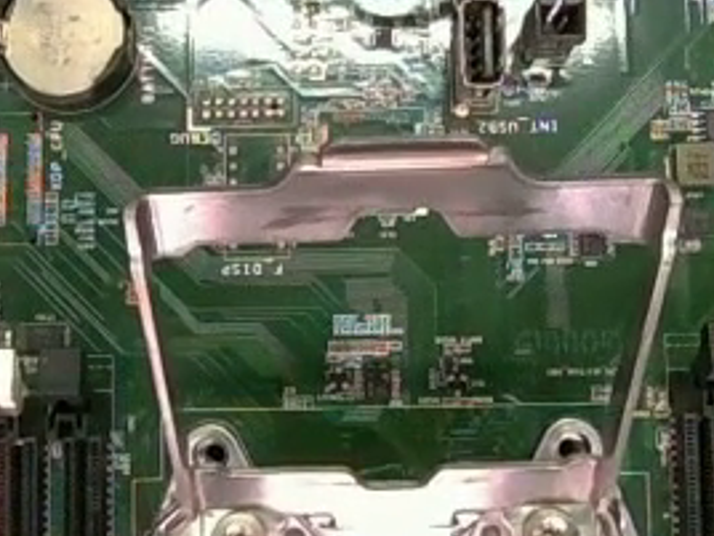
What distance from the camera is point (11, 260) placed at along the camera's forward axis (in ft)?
0.55

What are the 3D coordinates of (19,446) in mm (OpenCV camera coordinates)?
(-51, 27, 158)

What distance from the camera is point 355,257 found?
167mm

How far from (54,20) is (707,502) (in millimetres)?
125

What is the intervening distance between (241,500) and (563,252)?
6.3 centimetres

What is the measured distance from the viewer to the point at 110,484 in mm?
163

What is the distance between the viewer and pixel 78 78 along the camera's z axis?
0.16 meters

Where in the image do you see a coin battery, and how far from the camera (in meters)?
(62, 38), 0.164 meters

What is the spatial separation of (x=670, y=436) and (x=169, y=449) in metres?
0.08

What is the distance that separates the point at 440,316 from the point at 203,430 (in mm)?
41

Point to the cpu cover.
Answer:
(390, 198)

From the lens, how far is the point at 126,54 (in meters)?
0.17

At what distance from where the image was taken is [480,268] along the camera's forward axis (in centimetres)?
16.8

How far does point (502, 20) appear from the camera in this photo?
0.16 m

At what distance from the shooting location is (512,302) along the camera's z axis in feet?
0.55

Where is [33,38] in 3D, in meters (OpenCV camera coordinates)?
(-0.051, -0.036, 0.164)
